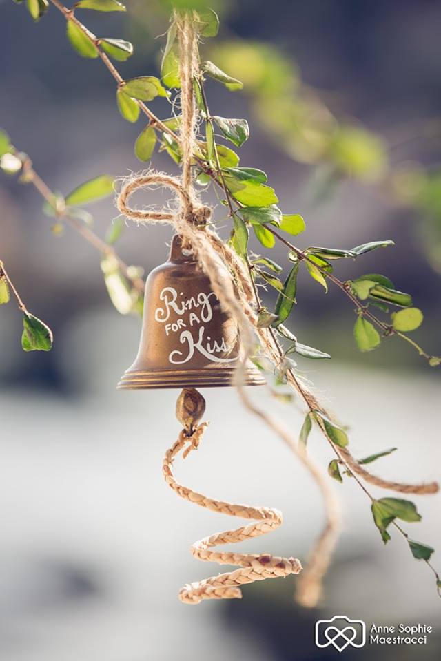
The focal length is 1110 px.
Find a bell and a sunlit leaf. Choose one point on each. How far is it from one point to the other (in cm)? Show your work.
Bell: pixel (185, 331), depth ≈ 48.3 cm
Sunlit leaf: pixel (171, 60), depth ≈ 45.4 cm
Gap in the image plane ≈ 11.1 cm
Depth gap = 48.3 - 45.4 = 2.9 cm
Distance = √(gap in the image plane² + depth gap²) = √(11.1² + 2.9²) = 11.5 cm
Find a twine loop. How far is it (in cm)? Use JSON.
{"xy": [163, 215], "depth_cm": 48.3}
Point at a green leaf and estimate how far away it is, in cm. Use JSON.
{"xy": [287, 295], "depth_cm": 44.7}
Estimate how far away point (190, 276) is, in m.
0.484
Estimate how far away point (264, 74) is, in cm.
30.6
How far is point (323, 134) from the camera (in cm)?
31.9
